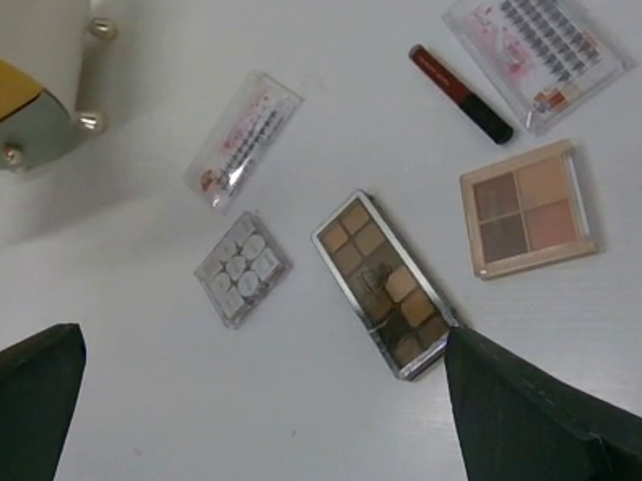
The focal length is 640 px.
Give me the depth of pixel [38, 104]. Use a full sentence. The distance from the camera to pixel [38, 104] comes out to 619 mm.
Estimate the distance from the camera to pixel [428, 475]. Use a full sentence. Relative to the camera, pixel [428, 475] sits at a depth of 372 mm.
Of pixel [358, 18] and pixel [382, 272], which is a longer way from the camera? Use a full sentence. Of pixel [358, 18] and pixel [382, 272], the more remote from the camera is pixel [358, 18].
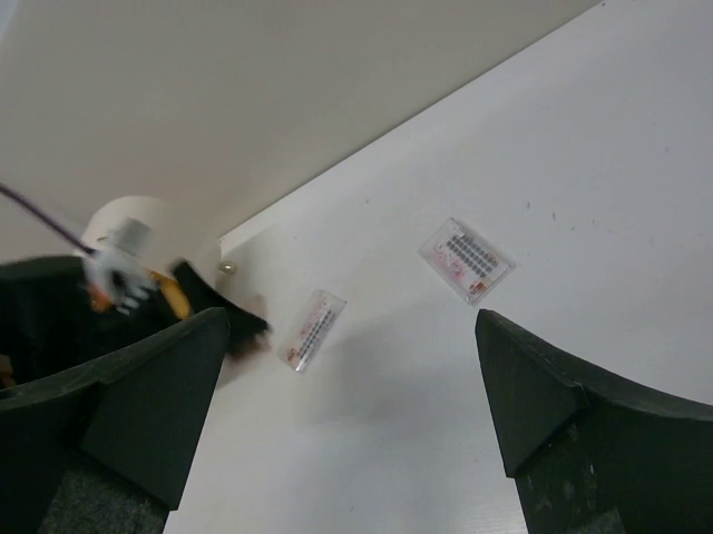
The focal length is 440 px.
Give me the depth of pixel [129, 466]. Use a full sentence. The distance from the camera to pixel [129, 466] comes out to 90 mm.
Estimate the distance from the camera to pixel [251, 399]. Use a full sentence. Relative to the camera, pixel [251, 399] sits at a depth of 642 mm.
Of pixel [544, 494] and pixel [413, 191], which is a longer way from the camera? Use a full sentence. Of pixel [544, 494] and pixel [413, 191], the more remote from the camera is pixel [413, 191].
